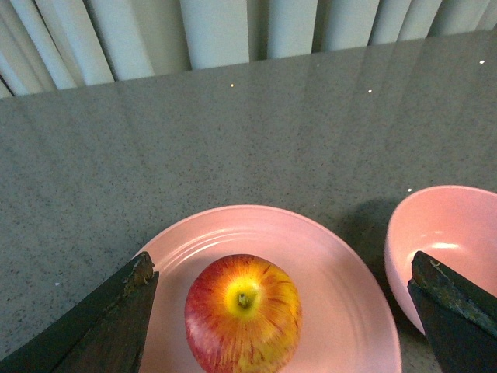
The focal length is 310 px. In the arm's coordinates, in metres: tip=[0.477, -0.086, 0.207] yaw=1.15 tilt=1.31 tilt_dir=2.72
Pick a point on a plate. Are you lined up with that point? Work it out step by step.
Plate: at (349, 332)
Going straight down, the gripper lands at: (264, 342)
Gap right in the image ≈ 0.064 m
Gap up in the image ≈ 0.026 m
Image right, in the arm's axes = (cos(yaw), sin(yaw)) = (cos(1.15), sin(1.15)) = (0.408, 0.913)
Image up, in the arm's axes = (-sin(yaw), cos(yaw)) = (-0.913, 0.408)
Move = gap right · image right + gap up · image up = 0.064 · (0.408, 0.913) + 0.026 · (-0.913, 0.408) = (0.002, 0.069) m
New position = tip + move = (0.477, -0.086) + (0.002, 0.069) = (0.479, -0.017) m
Distance to move = √(0.002² + 0.069²) = 0.069 m
Lined up (within 0.02 m)? 0.069 ≥ 0.02, so no
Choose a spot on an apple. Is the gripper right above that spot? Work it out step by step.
Apple: at (242, 306)
Going straight down, the gripper lands at: (264, 342)
Gap right in the image ≈ -0.012 m
Gap up in the image ≈ 0.019 m
Image right, in the arm's axes = (cos(yaw), sin(yaw)) = (cos(1.15), sin(1.15)) = (0.408, 0.913)
Image up, in the arm's axes = (-sin(yaw), cos(yaw)) = (-0.913, 0.408)
Move = gap right · image right + gap up · image up = -0.012 · (0.408, 0.913) + 0.019 · (-0.913, 0.408) = (-0.022, -0.003) m
New position = tip + move = (0.477, -0.086) + (-0.022, -0.003) = (0.455, -0.089) m
Distance to move = √((-0.022)² + (-0.003)²) = 0.022 m
Lined up (within 0.02 m)? 0.022 ≥ 0.02, so no
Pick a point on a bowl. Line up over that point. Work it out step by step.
Bowl: at (447, 221)
Going straight down, the gripper lands at: (264, 342)
Gap right in the image ≈ 0.160 m
Gap up in the image ≈ 0.109 m
Image right, in the arm's axes = (cos(yaw), sin(yaw)) = (cos(1.15), sin(1.15)) = (0.408, 0.913)
Image up, in the arm's axes = (-sin(yaw), cos(yaw)) = (-0.913, 0.408)
Move = gap right · image right + gap up · image up = 0.160 · (0.408, 0.913) + 0.109 · (-0.913, 0.408) = (-0.034, 0.191) m
New position = tip + move = (0.477, -0.086) + (-0.034, 0.191) = (0.443, 0.105) m
Distance to move = √((-0.034)² + 0.191²) = 0.194 m
Lined up to begin with (within 0.02 m)? 0.194 ≥ 0.02, so no
